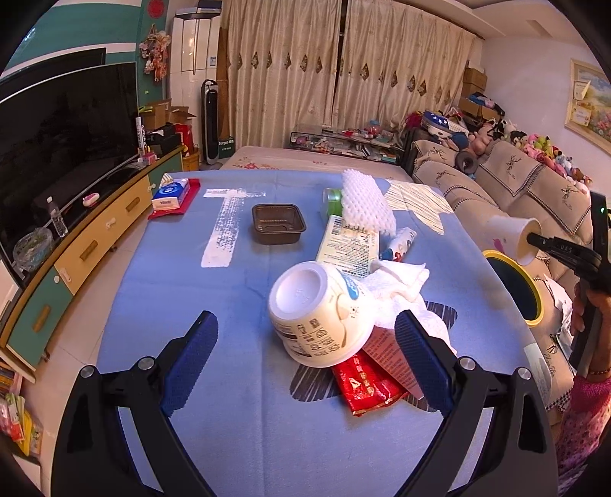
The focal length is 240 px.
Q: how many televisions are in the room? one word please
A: one
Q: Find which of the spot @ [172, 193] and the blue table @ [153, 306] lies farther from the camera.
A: the spot @ [172, 193]
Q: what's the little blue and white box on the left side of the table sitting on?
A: a flat red item
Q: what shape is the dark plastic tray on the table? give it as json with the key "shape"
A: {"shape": "rectangular"}
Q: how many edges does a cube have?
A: a cube has twelve edges.
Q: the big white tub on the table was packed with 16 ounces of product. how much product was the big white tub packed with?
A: it was packed with 16 ounces of product.
